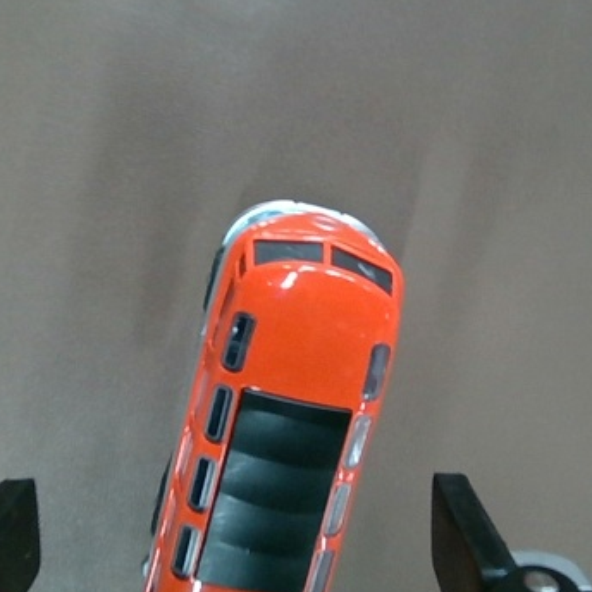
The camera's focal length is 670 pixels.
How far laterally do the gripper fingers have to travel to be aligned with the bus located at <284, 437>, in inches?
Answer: Around 0.4 inches to the right.
